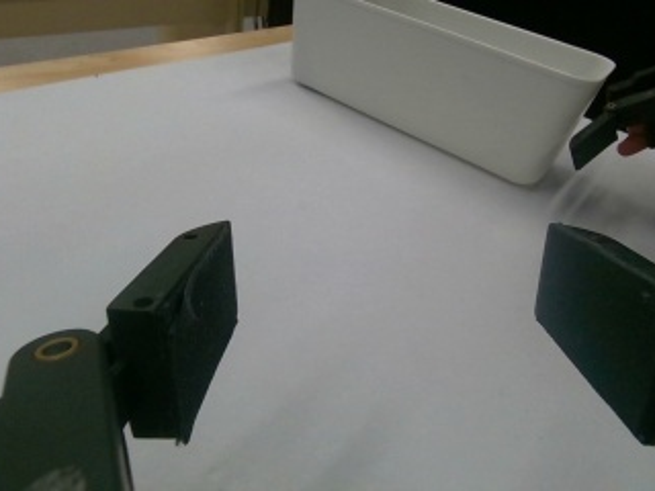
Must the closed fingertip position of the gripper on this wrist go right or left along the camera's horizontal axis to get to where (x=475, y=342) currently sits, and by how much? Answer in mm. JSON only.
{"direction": "right", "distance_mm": 64}

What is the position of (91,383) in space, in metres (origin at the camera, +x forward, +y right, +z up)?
(0.060, -0.031, -0.018)

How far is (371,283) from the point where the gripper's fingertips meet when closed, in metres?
0.14

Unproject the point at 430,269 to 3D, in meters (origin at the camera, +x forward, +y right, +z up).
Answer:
(0.269, 0.063, -0.014)

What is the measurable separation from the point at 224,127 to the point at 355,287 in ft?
0.62

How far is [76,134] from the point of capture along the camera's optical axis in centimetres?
32.1

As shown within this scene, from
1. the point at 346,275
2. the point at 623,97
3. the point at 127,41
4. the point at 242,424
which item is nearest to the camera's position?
the point at 242,424

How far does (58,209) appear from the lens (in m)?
0.26

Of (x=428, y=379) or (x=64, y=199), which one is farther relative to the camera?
(x=64, y=199)

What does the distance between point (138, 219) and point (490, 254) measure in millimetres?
219

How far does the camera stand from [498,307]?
25.2 cm

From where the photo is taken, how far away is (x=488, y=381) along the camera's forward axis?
212 mm

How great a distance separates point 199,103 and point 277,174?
0.402ft

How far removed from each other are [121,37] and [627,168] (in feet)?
5.22

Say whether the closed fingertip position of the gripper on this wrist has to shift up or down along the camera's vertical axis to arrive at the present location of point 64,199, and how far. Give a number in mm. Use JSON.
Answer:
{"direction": "up", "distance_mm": 29}

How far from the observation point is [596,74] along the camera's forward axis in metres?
0.35

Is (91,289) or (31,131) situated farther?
(31,131)

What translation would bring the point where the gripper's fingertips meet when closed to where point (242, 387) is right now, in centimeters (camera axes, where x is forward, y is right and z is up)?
(8.0, -5.0, -5.9)

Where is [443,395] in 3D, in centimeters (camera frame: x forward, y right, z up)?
(20.2, 5.3, -6.9)

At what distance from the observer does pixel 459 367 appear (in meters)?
0.22

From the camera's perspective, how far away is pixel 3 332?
194 mm

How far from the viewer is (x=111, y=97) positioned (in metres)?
0.37

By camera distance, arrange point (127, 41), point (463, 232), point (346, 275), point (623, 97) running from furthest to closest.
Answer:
point (127, 41), point (623, 97), point (463, 232), point (346, 275)

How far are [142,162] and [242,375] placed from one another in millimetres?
181

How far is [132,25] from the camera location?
59.44 inches

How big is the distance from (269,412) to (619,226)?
1.011 ft

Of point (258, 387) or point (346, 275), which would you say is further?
point (346, 275)
